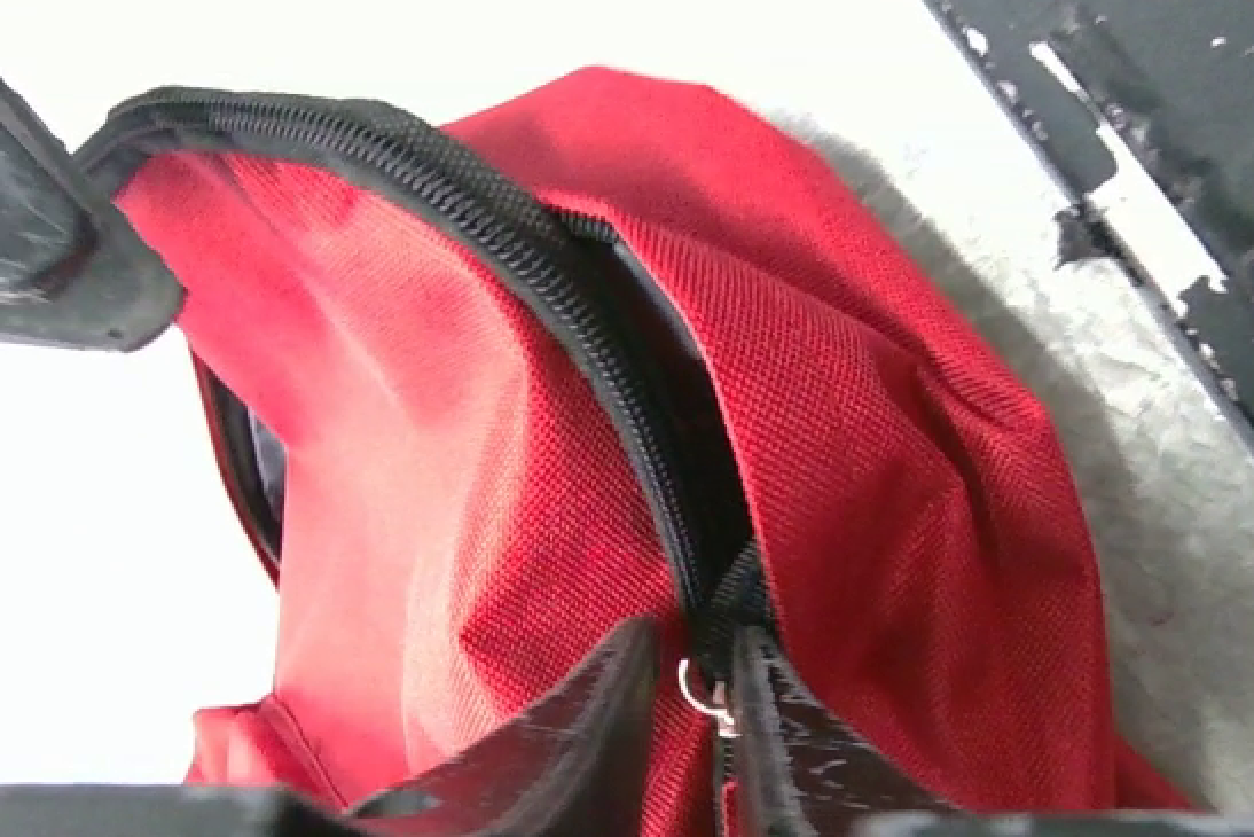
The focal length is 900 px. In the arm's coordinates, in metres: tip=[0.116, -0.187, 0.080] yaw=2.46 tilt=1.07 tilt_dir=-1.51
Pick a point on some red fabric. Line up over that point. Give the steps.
Red fabric: at (471, 540)
Going straight down, the gripper lands at: (706, 644)
Offset right in the picture ≈ -0.049 m
Offset up in the picture ≈ 0.013 m
Picture right, in the arm's axes = (cos(yaw), sin(yaw)) = (cos(2.46), sin(2.46)) = (-0.777, 0.630)
Picture up, in the arm's axes = (-sin(yaw), cos(yaw)) = (-0.630, -0.777)
Move = offset right × picture right + offset up × picture up = -0.049 × (-0.777, 0.630) + 0.013 × (-0.630, -0.777) = (0.030, -0.041) m
New position = tip + move = (0.116, -0.187) + (0.030, -0.041) = (0.146, -0.228) m
Length of the move = √(0.030² + (-0.041)²) = 0.051 m
Lined up already (within 0.02 m)? 0.051 ≥ 0.02, so no
